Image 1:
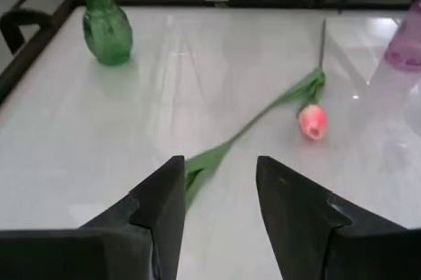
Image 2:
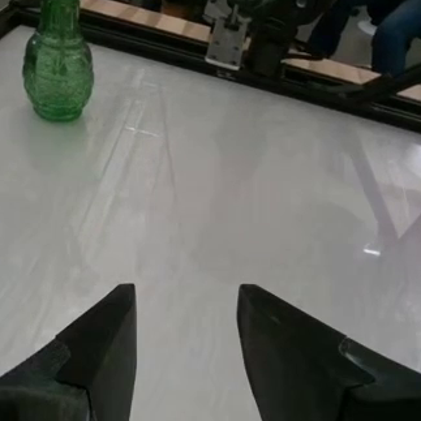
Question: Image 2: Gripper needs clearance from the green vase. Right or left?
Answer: right

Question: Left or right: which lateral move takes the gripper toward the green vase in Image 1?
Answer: left

